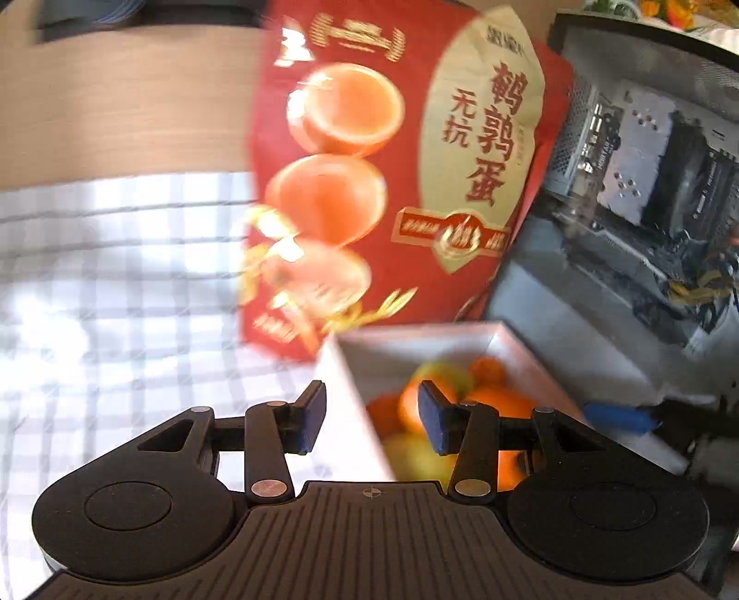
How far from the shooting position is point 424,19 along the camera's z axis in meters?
0.19

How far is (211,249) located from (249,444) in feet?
0.94

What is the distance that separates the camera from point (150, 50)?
18.4 cm

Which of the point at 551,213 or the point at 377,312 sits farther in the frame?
the point at 551,213

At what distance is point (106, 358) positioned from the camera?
237mm

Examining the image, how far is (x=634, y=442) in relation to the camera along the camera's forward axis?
0.23 meters

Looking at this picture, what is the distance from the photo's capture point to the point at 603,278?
0.39m

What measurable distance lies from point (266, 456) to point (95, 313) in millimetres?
269

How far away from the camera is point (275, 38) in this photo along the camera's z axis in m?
0.19

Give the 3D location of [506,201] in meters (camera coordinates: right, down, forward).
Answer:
(0.120, -0.090, 0.277)

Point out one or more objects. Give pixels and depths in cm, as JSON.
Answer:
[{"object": "pink box", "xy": [351, 406], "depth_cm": 22.8}, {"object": "tall red bag", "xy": [393, 185], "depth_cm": 24.5}, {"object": "checked cloth", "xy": [116, 300], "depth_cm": 24.6}, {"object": "dark computer case", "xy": [647, 162], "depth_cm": 21.0}]

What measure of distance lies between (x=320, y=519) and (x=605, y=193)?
1.107 feet

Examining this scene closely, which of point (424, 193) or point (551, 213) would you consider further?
point (551, 213)

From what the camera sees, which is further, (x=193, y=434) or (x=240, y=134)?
(x=240, y=134)

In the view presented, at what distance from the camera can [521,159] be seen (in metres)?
0.26

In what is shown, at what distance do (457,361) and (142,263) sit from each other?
0.33 m

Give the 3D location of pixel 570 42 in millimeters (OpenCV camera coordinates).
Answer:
(224, -294, 252)

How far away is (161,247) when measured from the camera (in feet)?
0.95
